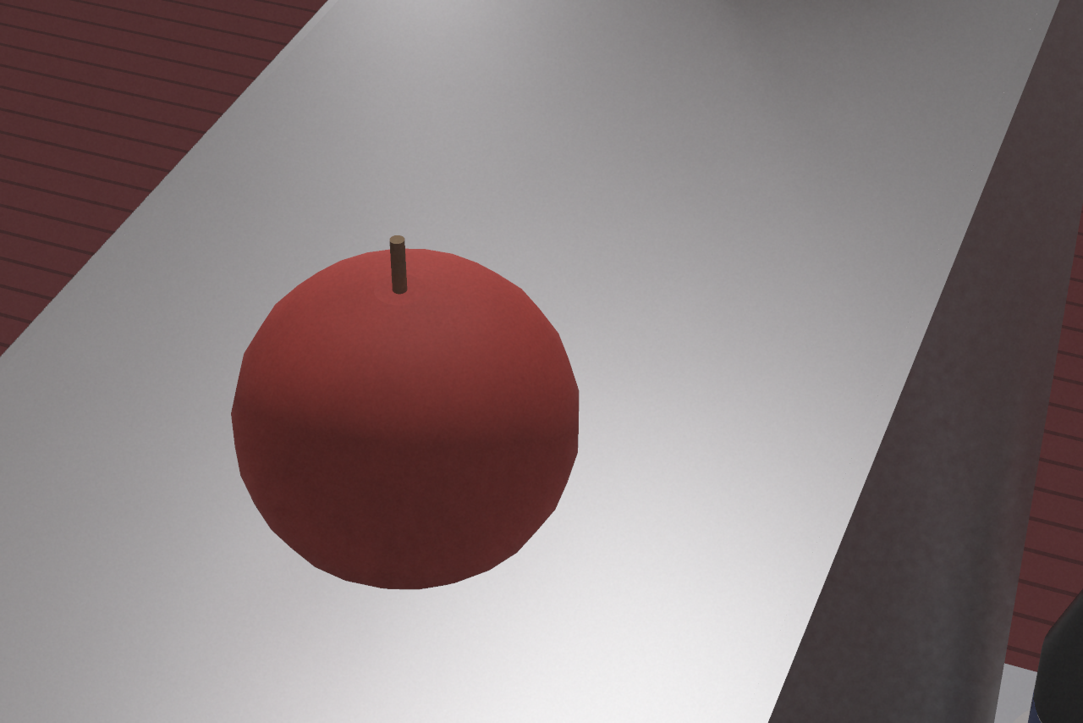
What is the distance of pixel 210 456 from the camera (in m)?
0.429

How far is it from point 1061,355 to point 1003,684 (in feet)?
5.325

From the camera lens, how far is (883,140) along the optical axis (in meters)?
0.514

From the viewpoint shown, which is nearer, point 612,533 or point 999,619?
point 612,533

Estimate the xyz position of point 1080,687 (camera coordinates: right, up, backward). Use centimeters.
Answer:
(19.4, -11.7, -81.5)

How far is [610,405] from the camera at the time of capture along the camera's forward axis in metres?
0.440

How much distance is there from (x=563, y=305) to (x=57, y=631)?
129 millimetres

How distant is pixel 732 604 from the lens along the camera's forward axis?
0.396m

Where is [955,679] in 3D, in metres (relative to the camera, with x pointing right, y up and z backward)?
(0.130, -0.100, -0.713)

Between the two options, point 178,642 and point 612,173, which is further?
point 612,173

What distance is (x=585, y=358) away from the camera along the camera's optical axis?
45.2cm

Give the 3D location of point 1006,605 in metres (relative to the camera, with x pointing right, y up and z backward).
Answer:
(0.177, -0.093, -0.862)

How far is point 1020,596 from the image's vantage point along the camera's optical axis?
227.4 centimetres

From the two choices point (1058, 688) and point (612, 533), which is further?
point (1058, 688)

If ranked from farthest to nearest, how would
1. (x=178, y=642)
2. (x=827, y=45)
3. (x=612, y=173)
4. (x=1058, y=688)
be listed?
(x=1058, y=688) → (x=827, y=45) → (x=612, y=173) → (x=178, y=642)

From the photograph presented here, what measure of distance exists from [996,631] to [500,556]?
1.618ft

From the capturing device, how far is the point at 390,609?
0.396 m

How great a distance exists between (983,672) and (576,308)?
41.0 cm

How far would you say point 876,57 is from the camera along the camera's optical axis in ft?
1.782

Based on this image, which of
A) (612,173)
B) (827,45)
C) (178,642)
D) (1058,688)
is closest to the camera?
(178,642)

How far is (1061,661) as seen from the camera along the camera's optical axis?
82.2 cm

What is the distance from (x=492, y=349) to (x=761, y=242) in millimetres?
126

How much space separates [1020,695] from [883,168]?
1.823 feet
